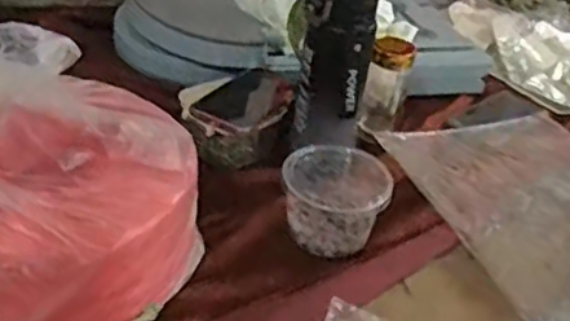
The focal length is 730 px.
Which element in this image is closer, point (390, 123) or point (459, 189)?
point (459, 189)

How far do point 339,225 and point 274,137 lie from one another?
0.166 meters

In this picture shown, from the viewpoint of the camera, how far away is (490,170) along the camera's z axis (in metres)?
0.896

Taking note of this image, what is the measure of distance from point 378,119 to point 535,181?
0.692 feet

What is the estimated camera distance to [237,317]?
68.0 centimetres

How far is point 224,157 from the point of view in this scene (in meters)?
0.858

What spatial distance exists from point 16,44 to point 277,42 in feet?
1.311

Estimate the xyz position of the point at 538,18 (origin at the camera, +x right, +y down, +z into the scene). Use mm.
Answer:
(454, -254, 1330)

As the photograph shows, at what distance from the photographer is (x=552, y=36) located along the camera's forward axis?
4.256 feet

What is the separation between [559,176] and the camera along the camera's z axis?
0.899 metres

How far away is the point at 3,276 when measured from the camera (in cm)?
54.6

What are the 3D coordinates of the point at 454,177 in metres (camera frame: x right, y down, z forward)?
(0.200, 0.021, 0.875)

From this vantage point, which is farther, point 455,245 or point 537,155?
point 537,155

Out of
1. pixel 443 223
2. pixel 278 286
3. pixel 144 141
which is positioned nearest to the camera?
pixel 144 141

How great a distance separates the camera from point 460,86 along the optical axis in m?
1.048

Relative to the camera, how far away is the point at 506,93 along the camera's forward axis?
3.491 feet

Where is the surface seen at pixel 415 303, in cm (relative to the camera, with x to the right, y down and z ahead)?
(13.0, 14.2, 73.4)

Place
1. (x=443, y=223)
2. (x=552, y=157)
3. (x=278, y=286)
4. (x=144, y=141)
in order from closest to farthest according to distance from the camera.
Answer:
(x=144, y=141)
(x=278, y=286)
(x=443, y=223)
(x=552, y=157)

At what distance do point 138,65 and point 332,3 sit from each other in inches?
15.07

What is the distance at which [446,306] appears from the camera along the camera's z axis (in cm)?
73.6

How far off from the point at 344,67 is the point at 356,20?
5.3 centimetres

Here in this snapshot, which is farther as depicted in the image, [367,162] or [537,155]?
[537,155]

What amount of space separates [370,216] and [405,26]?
15.33 inches
